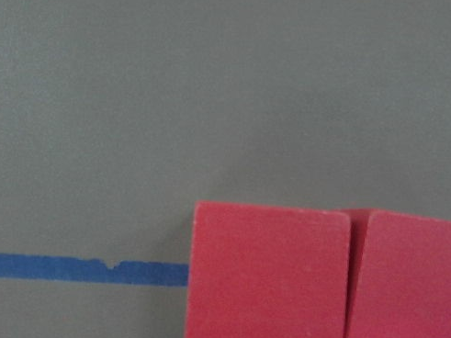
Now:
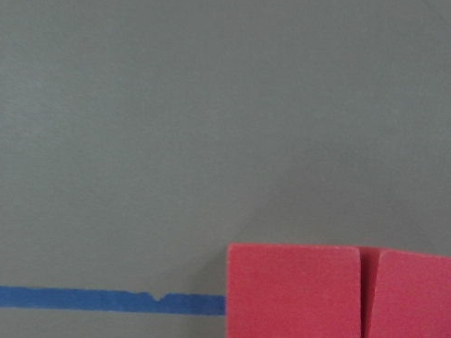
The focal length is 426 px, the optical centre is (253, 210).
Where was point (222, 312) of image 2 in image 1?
[185, 283]
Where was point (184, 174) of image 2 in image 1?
[144, 123]
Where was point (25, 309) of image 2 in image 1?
out of view
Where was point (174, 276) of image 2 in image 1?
[132, 242]
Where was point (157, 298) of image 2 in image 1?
[111, 267]
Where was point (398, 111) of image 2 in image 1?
[391, 60]
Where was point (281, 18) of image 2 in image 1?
out of view
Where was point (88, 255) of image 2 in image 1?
[30, 215]
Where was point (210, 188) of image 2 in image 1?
[175, 141]
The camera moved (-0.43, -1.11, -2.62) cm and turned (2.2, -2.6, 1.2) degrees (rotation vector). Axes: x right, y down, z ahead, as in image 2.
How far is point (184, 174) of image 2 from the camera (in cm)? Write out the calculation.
In image 1: (144, 123)
Lens distortion: small
Corrected for the turn = (144, 123) rotated by (-2.2, 2.6, -1.2) degrees = (163, 143)
Shift in y = 143 − 174 = -31 px
Pixels from centre = 143 − 210 = -67 px
Depth = (focal length × move down − pixels from centre × move ahead) ÷ shift = (426 × (-1.11) − (-67) × (-2.62)) ÷ (-31) = (-472.86 − 175.54) ÷ (-31) = -648.4 ÷ (-31) = 20.9 cm
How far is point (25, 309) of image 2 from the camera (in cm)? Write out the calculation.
In image 1: out of view, so can't triangulate
Depth by eye ≈ 20.3 cm
